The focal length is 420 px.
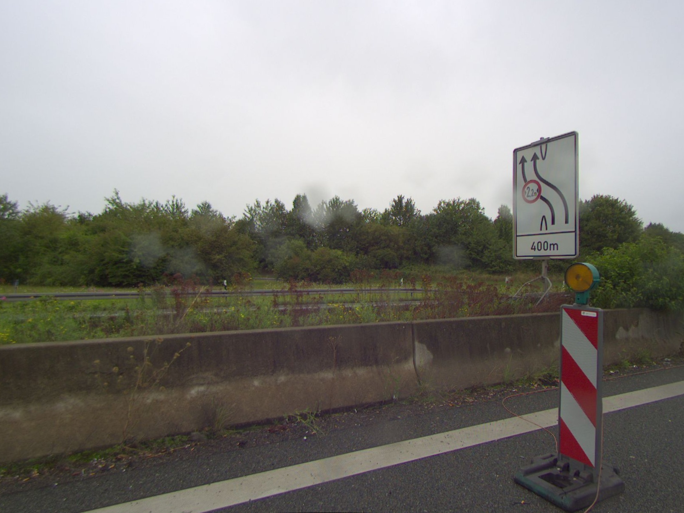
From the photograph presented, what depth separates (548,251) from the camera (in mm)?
7409

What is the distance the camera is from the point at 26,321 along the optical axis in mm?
3669

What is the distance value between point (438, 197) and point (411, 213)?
4.94 m

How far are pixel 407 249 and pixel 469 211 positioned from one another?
14.1 m

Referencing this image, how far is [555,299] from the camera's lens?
3060mm

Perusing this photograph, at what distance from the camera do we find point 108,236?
31.0m

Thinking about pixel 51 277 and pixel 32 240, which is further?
pixel 32 240

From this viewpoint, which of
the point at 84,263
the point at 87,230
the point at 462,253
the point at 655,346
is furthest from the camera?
the point at 462,253

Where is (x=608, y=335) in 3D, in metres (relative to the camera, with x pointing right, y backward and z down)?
(4.15, -6.68, 1.19)

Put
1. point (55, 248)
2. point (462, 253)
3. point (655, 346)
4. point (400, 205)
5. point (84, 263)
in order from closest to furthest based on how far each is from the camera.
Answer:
point (655, 346), point (84, 263), point (55, 248), point (462, 253), point (400, 205)

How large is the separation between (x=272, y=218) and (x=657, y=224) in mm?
61011

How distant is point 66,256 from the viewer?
30598 millimetres

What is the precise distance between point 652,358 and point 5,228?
4126 cm

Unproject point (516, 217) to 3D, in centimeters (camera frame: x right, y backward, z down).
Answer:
(327, -798, -69)

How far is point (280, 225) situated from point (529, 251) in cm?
5887

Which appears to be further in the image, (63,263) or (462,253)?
(462,253)

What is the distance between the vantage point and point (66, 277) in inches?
1265

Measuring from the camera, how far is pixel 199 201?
70.9m

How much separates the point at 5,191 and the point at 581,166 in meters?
42.5

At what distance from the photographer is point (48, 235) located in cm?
3501

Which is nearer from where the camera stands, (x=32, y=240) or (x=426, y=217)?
(x=32, y=240)

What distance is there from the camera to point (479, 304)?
5972 mm

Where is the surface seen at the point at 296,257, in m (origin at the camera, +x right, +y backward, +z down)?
(-4.38, -40.37, 0.08)
